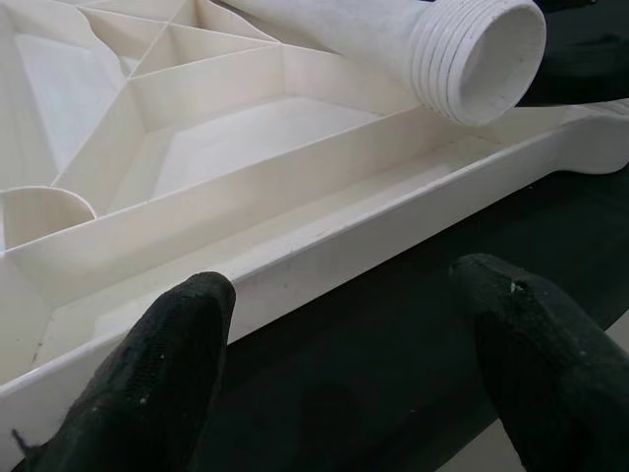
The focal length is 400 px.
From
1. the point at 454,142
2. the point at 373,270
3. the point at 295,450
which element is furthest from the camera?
the point at 454,142

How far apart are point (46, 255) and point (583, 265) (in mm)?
225

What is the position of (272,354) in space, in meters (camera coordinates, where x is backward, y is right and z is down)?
(-0.149, -0.018, 0.044)

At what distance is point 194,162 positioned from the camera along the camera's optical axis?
23.6 centimetres

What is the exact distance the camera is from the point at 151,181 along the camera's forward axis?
0.730 ft

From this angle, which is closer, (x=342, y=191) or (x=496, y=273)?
(x=496, y=273)

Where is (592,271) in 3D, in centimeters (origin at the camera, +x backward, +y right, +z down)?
(-18.3, 12.3, 1.7)

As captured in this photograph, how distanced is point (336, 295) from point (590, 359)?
0.370ft

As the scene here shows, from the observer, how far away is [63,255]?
148 millimetres

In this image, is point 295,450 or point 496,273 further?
point 295,450

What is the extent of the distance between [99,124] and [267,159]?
0.092 meters

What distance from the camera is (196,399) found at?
7.3 cm

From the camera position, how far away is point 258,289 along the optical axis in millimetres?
139

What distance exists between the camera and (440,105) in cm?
18.3

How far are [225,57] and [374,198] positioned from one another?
13.5 centimetres

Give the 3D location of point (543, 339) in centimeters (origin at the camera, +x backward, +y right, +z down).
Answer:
(-6.6, 3.6, 1.7)

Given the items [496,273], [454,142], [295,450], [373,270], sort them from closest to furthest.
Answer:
[496,273] → [295,450] → [373,270] → [454,142]

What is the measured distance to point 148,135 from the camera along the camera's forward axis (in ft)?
0.836

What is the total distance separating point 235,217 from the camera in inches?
7.32

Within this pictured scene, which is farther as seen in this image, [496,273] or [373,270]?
[373,270]

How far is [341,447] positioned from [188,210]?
108 millimetres

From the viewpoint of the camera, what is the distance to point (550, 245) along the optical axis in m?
0.193

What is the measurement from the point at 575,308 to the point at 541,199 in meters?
0.169
